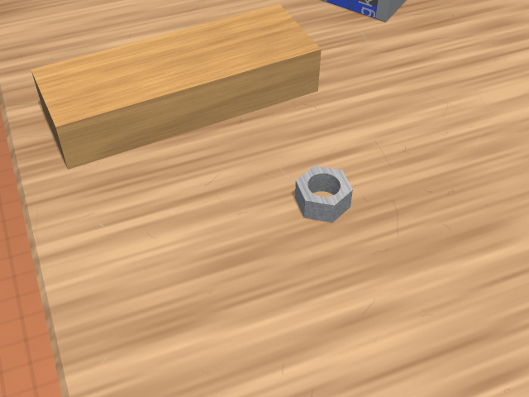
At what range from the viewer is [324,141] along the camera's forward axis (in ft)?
0.819

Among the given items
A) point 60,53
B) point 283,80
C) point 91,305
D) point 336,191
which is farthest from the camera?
point 60,53

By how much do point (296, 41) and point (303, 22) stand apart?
4.7 cm

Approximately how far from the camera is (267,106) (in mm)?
262

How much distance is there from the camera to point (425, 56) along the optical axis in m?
0.284

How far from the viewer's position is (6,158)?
160.5 cm

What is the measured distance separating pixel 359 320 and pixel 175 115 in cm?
9.8

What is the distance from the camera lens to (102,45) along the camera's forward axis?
289mm

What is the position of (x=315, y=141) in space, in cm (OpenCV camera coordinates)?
(1.8, -2.0, 24.9)

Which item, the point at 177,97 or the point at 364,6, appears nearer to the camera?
the point at 177,97

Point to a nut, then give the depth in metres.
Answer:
(324,184), 0.230 metres

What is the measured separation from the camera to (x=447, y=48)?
0.946 feet

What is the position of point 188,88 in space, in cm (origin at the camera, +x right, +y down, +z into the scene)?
(-2.6, -3.8, 23.9)

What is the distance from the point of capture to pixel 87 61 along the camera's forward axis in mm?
249

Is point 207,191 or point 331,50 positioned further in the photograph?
point 331,50

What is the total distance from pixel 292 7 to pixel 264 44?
6.1cm

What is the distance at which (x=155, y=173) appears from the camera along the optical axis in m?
0.238

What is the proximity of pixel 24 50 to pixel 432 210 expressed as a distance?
17.7 cm
